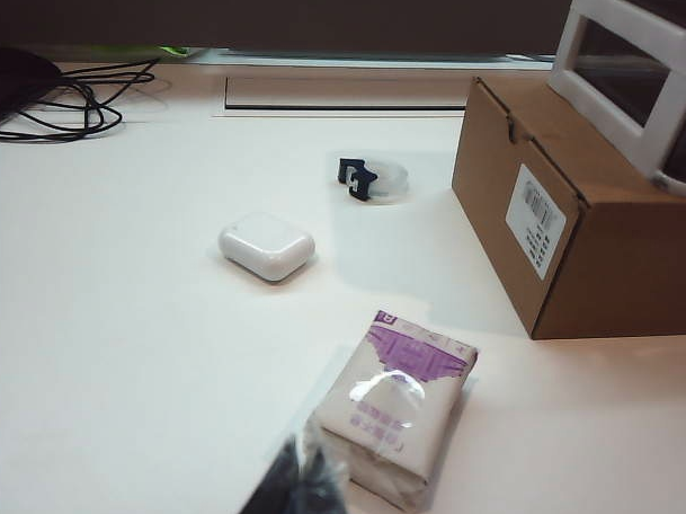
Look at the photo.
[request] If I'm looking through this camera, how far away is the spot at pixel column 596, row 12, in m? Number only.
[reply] 0.31
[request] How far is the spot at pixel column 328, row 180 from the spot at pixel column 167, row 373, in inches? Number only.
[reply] 8
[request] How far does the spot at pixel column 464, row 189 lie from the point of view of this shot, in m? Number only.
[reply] 0.39
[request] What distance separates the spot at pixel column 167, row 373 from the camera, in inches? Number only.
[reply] 10
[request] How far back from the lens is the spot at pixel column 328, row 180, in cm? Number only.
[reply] 42
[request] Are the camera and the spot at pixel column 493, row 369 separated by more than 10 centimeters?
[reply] yes
